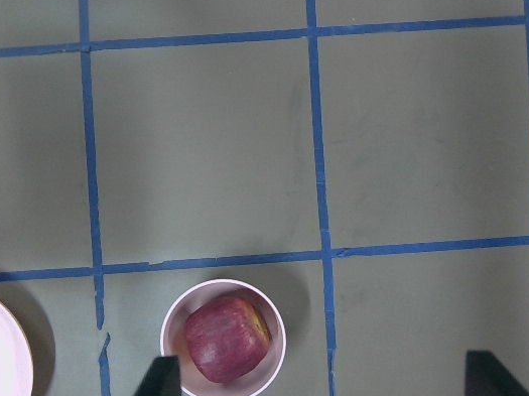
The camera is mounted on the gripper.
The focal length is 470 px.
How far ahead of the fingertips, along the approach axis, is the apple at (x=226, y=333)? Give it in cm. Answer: Looks like 28.4 centimeters.
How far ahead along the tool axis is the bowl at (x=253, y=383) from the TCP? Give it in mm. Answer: Approximately 291 millimeters.
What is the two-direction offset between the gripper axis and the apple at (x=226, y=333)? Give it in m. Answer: Shift 0.072 meters left and 0.106 meters down.
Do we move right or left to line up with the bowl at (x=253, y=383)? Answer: Going by the photo, left.
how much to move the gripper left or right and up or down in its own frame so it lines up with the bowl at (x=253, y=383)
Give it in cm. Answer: Go 4.6 centimeters left and 16.1 centimeters down.
